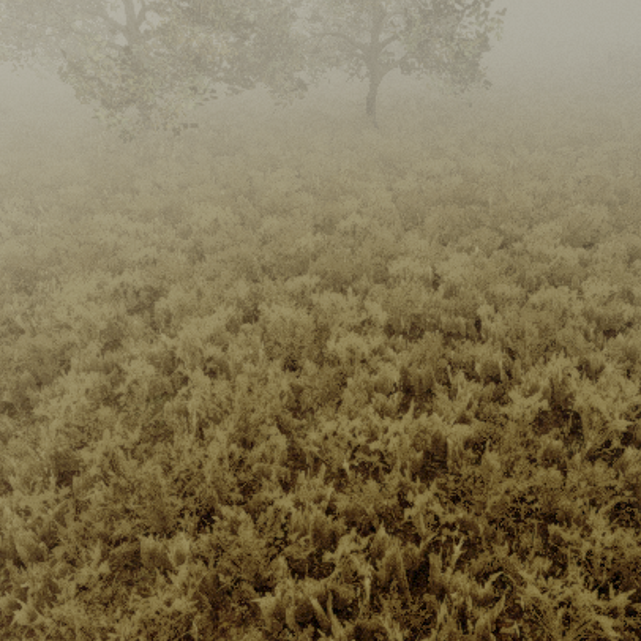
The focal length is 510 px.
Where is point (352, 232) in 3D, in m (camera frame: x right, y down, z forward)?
(0.65, -1.70, 9.55)

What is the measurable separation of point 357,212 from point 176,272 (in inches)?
163

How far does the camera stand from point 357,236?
351 inches

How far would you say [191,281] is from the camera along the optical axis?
7500mm

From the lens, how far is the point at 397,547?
12.5ft

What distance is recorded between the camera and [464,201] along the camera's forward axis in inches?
389

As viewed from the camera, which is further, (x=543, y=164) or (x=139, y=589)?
(x=543, y=164)

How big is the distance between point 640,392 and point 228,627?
4.43m

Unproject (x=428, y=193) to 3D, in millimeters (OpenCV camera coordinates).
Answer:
(2236, -2626, 9944)

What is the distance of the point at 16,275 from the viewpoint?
28.7 ft

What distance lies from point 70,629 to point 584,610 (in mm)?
3352

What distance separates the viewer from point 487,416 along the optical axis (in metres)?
5.23

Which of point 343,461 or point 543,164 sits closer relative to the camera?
point 343,461

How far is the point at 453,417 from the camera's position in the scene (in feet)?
16.4

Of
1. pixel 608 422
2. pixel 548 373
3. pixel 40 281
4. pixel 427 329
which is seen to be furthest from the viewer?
pixel 40 281

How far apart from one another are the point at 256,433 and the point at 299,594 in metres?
1.62

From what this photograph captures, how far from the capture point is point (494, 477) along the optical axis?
4051mm

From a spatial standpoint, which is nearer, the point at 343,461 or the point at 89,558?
the point at 89,558

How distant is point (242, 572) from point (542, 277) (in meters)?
5.72

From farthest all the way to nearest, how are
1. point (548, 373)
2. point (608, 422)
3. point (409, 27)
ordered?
point (409, 27) > point (548, 373) > point (608, 422)

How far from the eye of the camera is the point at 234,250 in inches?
316

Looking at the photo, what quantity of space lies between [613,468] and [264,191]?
8.72 meters
